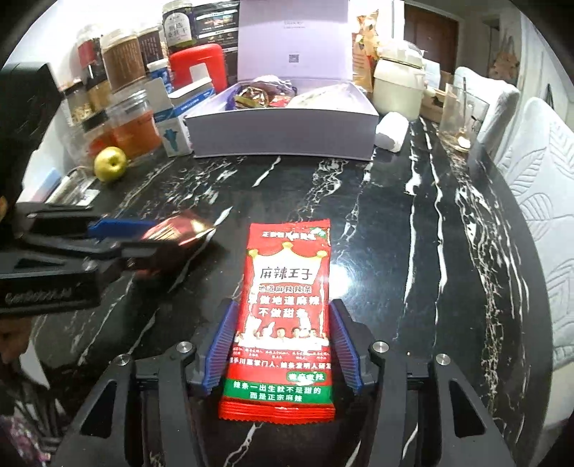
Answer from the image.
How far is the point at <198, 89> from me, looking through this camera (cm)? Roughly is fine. 24 centimeters.
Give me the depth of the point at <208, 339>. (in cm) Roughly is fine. 8 centimeters.
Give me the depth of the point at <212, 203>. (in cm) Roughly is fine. 19 centimeters.
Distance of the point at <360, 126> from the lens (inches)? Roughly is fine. 8 inches.
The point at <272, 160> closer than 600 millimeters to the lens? Yes.
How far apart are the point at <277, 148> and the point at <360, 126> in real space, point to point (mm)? 97 millimeters.
